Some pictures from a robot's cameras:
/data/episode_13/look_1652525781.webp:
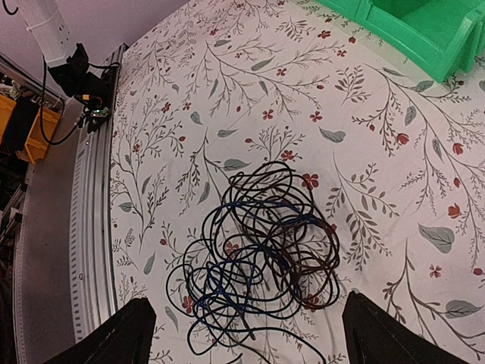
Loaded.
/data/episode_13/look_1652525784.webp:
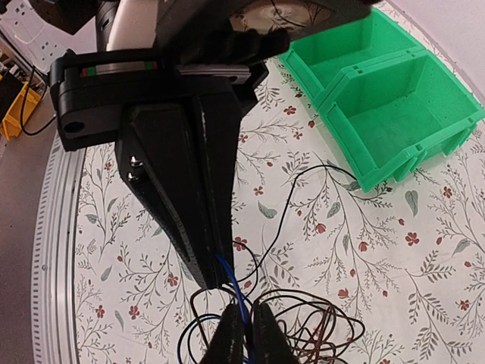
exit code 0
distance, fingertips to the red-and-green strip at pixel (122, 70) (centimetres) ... 11
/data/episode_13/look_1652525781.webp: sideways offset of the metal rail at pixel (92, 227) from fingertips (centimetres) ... left: 24
